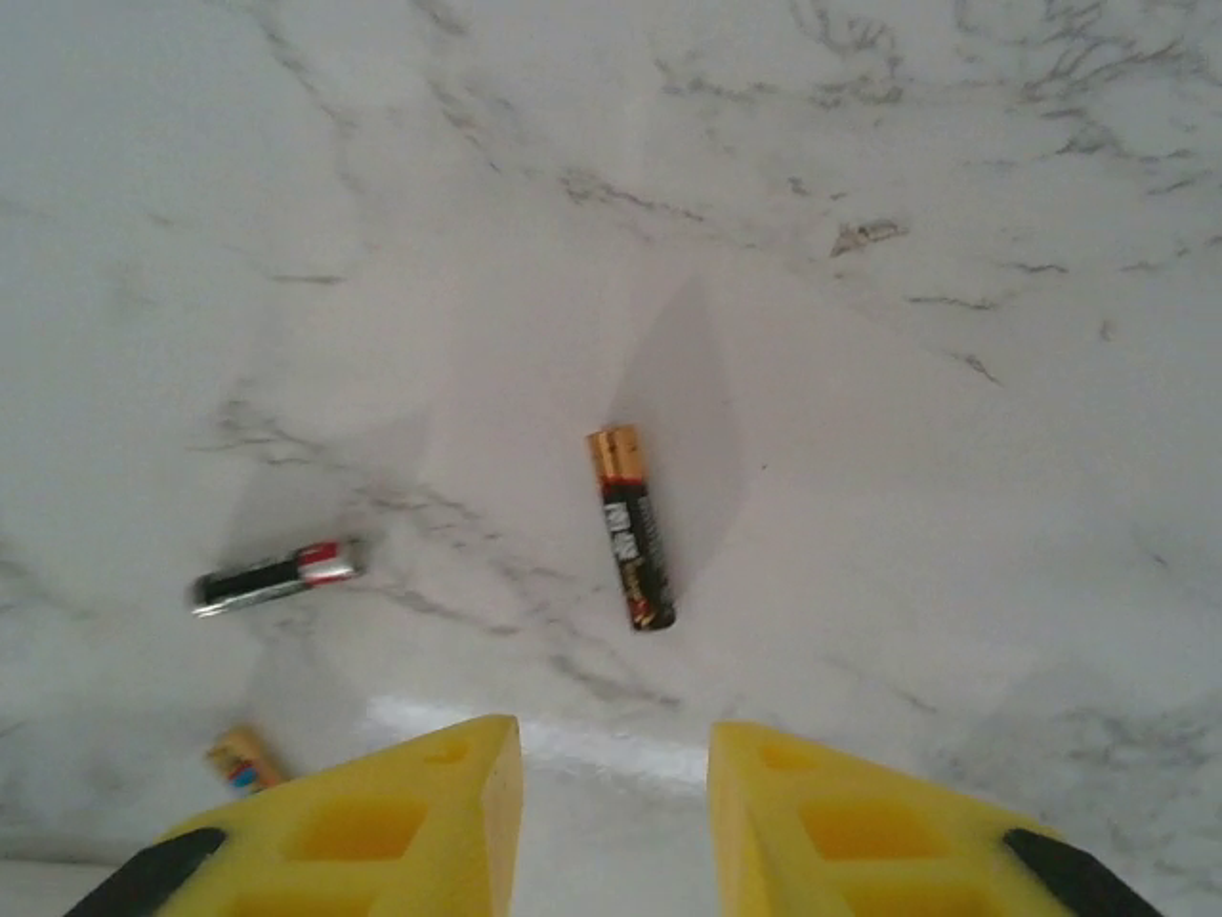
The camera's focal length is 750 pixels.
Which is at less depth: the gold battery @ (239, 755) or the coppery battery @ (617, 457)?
the coppery battery
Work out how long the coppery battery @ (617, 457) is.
about 0.042 meters
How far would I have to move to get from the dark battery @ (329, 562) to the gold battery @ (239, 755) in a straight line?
about 0.056 meters
